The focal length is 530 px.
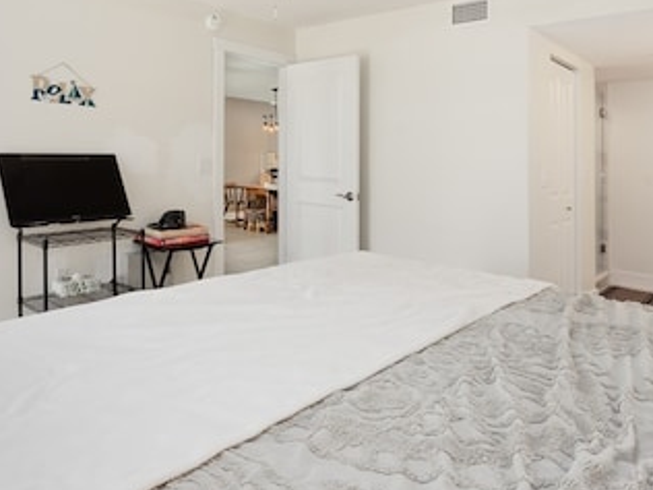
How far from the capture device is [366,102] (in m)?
4.43

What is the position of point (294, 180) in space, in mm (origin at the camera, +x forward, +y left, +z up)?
(4680, 316, 598)

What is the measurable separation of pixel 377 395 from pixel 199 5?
11.4 feet

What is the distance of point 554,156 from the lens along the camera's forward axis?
4.31 meters

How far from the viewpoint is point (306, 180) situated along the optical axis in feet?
15.1

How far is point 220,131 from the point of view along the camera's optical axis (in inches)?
161

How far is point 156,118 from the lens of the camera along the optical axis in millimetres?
3609

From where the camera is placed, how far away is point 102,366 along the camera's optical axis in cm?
130

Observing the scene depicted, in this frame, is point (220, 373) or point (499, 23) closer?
point (220, 373)

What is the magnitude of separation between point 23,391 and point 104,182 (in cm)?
234

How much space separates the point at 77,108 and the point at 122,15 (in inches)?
29.1

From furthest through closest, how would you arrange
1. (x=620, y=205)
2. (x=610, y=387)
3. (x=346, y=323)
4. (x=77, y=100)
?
(x=620, y=205) → (x=77, y=100) → (x=346, y=323) → (x=610, y=387)

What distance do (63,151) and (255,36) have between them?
6.56 feet

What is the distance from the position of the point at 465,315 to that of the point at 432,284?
0.43 metres

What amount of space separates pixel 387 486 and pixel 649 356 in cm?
104

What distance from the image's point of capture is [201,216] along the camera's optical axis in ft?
13.2

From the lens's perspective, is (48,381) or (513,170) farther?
(513,170)

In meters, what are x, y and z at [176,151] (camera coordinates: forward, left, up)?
(3.79, 1.14, 0.71)

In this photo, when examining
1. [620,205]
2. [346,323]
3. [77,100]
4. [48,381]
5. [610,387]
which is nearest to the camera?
[48,381]

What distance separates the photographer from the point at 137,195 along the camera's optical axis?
3.57m

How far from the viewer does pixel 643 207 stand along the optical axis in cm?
574

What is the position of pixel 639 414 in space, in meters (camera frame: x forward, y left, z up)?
(1.29, -0.66, -0.35)
